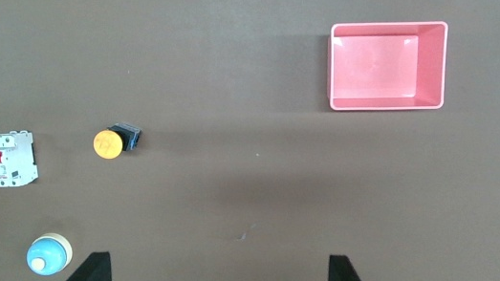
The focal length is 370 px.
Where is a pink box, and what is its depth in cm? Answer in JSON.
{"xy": [386, 66], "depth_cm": 53.4}
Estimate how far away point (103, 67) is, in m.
0.554
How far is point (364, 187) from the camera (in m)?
0.566
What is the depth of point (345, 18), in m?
0.526
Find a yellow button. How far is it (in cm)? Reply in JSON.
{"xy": [106, 142], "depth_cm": 49.4}
